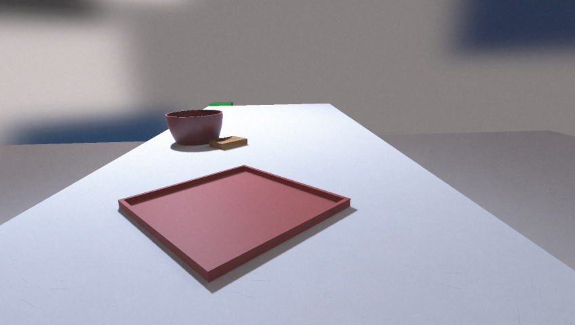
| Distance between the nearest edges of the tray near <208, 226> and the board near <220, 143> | 19.5 cm |
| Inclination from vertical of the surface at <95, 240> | 90 deg |
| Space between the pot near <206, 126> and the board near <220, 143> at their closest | 2.2 cm |
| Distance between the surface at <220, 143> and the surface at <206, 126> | 8.0 cm |
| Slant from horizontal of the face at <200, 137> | 70 deg |
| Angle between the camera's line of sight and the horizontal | 17 deg |
